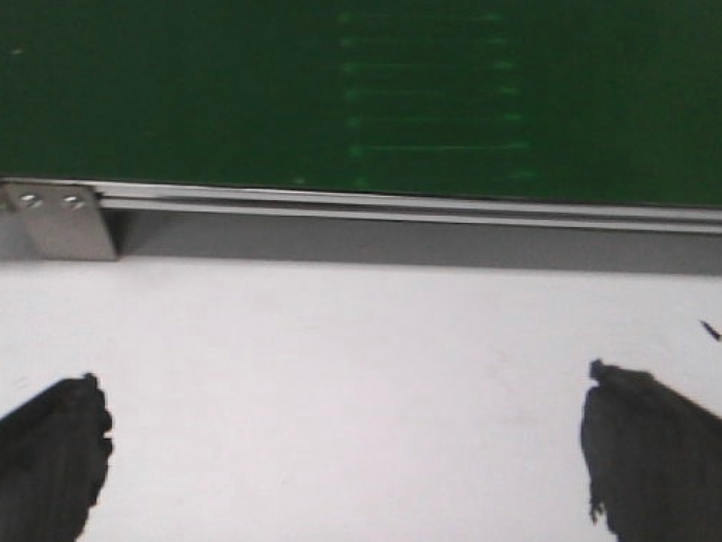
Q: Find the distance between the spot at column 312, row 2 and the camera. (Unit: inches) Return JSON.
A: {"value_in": 12.7}
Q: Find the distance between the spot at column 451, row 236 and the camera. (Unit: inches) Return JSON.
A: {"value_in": 14.4}
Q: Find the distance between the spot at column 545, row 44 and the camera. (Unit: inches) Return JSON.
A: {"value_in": 13.2}
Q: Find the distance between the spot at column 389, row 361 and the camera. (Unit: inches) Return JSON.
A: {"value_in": 13.1}
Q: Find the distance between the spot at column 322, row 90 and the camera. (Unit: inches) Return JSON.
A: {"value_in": 12.0}
